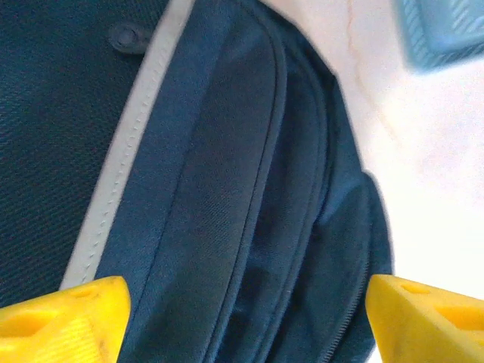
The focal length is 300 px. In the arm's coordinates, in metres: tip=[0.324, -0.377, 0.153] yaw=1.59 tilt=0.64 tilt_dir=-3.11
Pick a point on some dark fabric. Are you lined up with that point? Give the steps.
Dark fabric: pixel (227, 189)
Spot straight below the gripper: (249, 270)
Error right in the picture: about -0.008 m
Error up in the picture: about 0.036 m
Picture right, in the arm's axes = (cos(yaw), sin(yaw)) = (cos(1.59), sin(1.59)) = (-0.019, 1.000)
Picture up, in the arm's axes = (-sin(yaw), cos(yaw)) = (-1.000, -0.019)
Move = error right * picture right + error up * picture up = -0.008 * (-0.019, 1.000) + 0.036 * (-1.000, -0.019) = (-0.036, -0.009) m
Target = tip + move = (0.324, -0.377) + (-0.036, -0.009) = (0.288, -0.386) m
Distance to move = sqrt((-0.036)^2 + (-0.009)^2) = 0.037 m
Lined up (within 0.02 m)? 0.037 >= 0.02, so no
